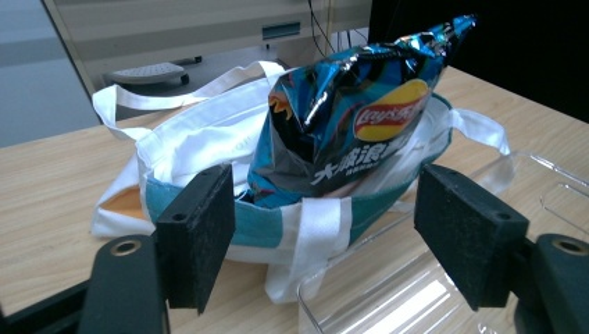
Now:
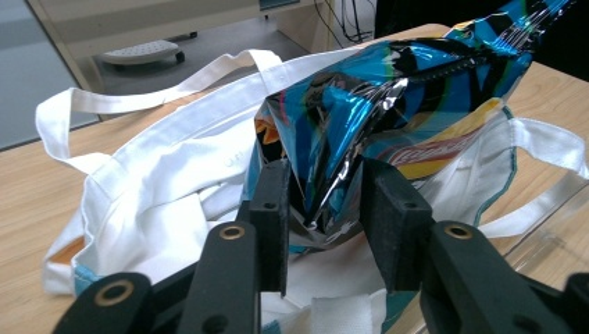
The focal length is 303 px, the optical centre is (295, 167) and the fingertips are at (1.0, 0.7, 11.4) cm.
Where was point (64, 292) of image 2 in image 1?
[107, 234]
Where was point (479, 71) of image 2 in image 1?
[407, 61]
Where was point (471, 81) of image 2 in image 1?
[402, 66]
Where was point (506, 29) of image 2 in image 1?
[429, 42]
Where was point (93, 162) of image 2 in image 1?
[139, 133]
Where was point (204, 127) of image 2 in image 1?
[221, 118]
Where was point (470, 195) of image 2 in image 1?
[421, 163]
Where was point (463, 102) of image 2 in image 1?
[395, 78]
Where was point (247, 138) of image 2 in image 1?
[255, 127]
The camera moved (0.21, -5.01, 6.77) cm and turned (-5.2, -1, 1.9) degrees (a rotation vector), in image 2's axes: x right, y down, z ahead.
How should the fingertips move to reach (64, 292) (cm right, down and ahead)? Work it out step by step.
Match in image 1: (107, 234)
Lens distortion: small
With the camera's turn undone = (107, 234) rotated by (5.2, 1, -1.9) degrees = (119, 211)
Disparity in y = 211 - 292 = -81 px
Pixels from centre = 211 - 167 = 44 px
Depth = (focal length * move down - pixels from centre * move ahead) / disparity = (303 * (-5.01) - 44 * 6.77) / (-81) = (-1518.03 - 297.88) / (-81) = -1815.91 / (-81) = 22.4 cm
Right of the camera: about -17.2 cm
Down from the camera: about 9.4 cm
From the fingertips = (right, down, depth) - fingertips = (-17.2, 9.4, 22.4) - (1.0, 0.7, 11.4) = (-18.2, 8.7, 11.0) cm
Would the fingertips close on that exact spot? no
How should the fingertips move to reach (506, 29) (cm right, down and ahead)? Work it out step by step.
Match in image 1: (429, 42)
Lens distortion: small
With the camera's turn undone = (429, 42) rotated by (5.2, 1, -1.9) degrees = (437, 3)
Disparity in x = 437 - 506 = -69 px
Pixels from centre = 437 - 295 = 142 px
Depth = (focal length * move right - pixels from centre * move ahead) / disparity = (303 * 0.21 - 142 * 6.77) / (-69) = (63.63 - 961.34) / (-69) = -897.71 / (-69) = 13.0 cm
Right of the camera: about 9.2 cm
Down from the camera: about -6.0 cm
From the fingertips = (right, down, depth) - fingertips = (9.2, -6.0, 13.0) - (1.0, 0.7, 11.4) = (8.2, -6.7, 1.6) cm
Would the fingertips close on that exact spot? no
